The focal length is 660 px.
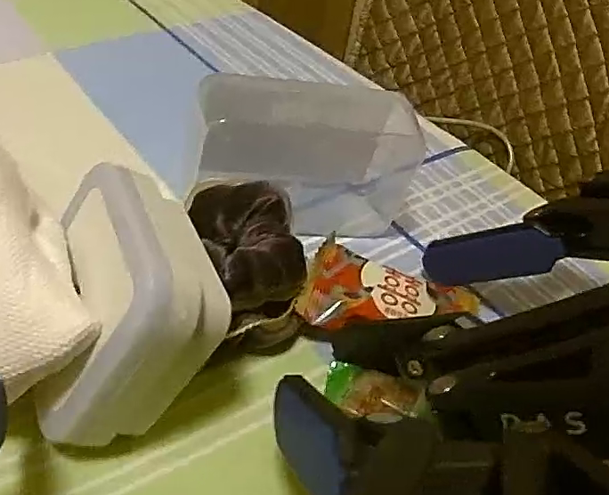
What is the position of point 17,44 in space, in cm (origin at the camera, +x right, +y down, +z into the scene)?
(-16.4, -12.0, 34.9)

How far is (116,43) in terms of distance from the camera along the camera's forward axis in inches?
14.42

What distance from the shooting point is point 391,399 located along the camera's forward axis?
0.198 m

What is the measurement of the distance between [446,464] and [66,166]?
0.750 feet

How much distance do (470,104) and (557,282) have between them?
0.550 metres

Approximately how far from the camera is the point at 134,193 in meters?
0.174

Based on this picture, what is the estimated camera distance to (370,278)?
23.3 cm

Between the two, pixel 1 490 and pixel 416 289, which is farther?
pixel 416 289

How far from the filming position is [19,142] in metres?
0.279

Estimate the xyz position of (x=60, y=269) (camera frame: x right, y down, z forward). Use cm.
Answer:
(-6.2, 0.6, 16.2)

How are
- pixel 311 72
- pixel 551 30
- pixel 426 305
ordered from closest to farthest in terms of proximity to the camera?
pixel 426 305, pixel 311 72, pixel 551 30

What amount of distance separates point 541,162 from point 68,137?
1.953 ft

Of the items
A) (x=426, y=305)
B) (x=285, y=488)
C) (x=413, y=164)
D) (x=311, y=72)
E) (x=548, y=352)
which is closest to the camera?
(x=548, y=352)

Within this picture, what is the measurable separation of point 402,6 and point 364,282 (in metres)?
0.671

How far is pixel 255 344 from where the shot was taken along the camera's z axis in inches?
8.60

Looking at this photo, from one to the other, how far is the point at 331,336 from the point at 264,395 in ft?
0.106

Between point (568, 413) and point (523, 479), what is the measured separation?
55mm

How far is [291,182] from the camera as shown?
0.252m

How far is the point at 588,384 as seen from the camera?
128 mm

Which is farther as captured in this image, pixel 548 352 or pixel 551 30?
pixel 551 30

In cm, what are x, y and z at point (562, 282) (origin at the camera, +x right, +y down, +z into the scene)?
(11.6, 1.6, 28.0)

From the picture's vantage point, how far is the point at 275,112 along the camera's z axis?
23.6cm

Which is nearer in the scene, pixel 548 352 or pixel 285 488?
pixel 548 352
